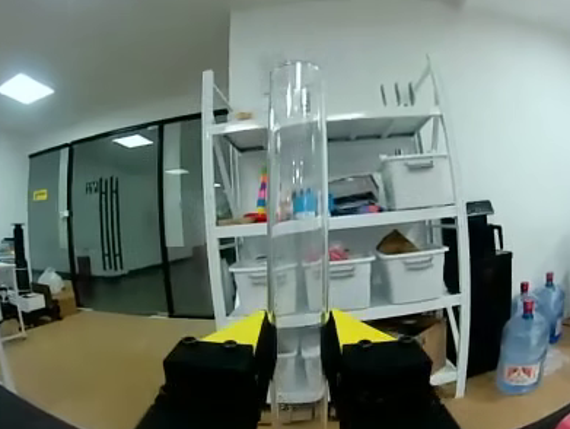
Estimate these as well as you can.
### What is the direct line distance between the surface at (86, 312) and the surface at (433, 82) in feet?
~13.8 feet

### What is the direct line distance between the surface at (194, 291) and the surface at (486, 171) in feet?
~9.8 feet

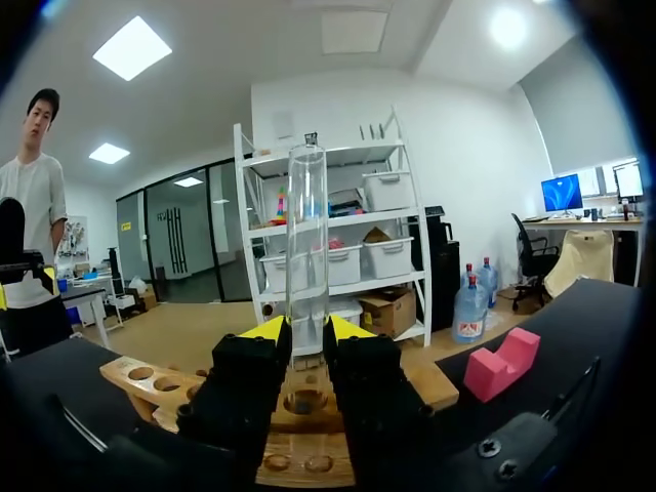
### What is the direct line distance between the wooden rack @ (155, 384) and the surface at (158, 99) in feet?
~9.0 feet

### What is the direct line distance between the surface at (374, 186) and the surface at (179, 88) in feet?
~7.2 feet

